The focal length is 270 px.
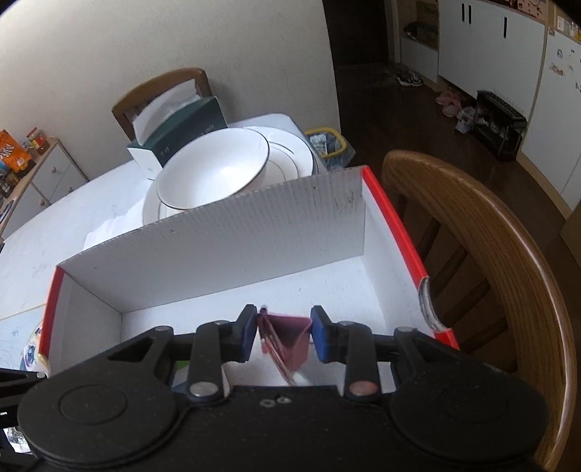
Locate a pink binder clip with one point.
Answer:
(287, 336)

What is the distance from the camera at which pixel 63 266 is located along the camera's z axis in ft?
0.61

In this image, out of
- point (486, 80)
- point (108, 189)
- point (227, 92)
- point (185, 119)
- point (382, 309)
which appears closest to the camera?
point (382, 309)

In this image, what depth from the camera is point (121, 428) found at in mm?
38

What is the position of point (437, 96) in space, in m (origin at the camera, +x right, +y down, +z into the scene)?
(1.275, -1.273, 1.752)

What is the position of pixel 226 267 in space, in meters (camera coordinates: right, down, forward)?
(-0.051, 0.017, 0.230)

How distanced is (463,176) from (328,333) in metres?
0.26

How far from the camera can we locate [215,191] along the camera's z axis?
271 millimetres

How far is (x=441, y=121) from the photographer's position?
1553 millimetres

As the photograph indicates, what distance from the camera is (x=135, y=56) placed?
2.383 ft

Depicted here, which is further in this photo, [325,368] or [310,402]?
[325,368]

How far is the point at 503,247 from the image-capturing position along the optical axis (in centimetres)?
21.0

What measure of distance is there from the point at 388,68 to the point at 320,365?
289.6cm

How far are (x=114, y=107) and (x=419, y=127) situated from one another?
1776 millimetres

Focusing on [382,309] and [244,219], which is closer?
[244,219]

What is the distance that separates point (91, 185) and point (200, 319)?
0.46 m

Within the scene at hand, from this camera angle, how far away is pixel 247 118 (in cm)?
108.4

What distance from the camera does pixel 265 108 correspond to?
41.89 inches
